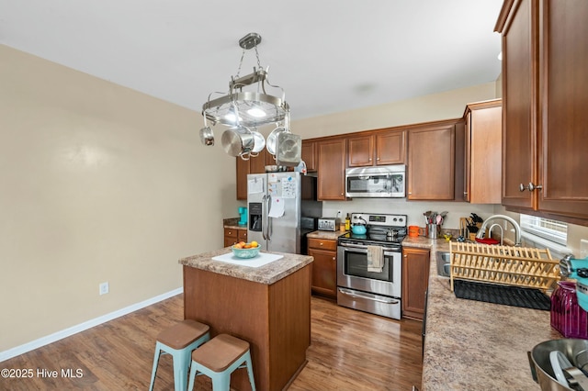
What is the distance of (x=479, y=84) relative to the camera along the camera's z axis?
111 inches

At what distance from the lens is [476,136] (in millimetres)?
2201

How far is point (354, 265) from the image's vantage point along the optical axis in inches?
115

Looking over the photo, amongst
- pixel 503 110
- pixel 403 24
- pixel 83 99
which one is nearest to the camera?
pixel 503 110

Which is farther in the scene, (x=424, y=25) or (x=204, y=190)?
(x=204, y=190)

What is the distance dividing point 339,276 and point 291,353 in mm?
1339

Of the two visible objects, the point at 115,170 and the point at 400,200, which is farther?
the point at 400,200

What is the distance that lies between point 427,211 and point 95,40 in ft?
12.7

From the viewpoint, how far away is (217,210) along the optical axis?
4008 millimetres

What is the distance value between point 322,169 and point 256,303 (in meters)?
2.29

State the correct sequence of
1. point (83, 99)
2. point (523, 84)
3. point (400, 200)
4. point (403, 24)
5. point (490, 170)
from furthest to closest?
point (400, 200) > point (83, 99) > point (490, 170) > point (403, 24) > point (523, 84)

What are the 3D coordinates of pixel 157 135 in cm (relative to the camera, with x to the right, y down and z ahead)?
(-181, -80, 320)

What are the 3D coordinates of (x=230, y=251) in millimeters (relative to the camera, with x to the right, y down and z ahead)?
(-599, 522, 2258)

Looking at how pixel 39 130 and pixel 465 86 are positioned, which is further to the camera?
pixel 465 86

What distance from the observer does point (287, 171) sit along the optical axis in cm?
342

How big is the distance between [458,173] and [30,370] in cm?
440

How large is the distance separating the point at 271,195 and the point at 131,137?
187 centimetres

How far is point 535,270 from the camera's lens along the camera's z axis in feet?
4.11

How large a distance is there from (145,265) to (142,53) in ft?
7.97

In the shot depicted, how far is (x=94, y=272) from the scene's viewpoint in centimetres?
263

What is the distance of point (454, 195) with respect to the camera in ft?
8.90

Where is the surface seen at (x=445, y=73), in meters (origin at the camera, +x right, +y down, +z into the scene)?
(1.62, -1.30, 2.57)

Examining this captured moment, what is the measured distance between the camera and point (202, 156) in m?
3.77
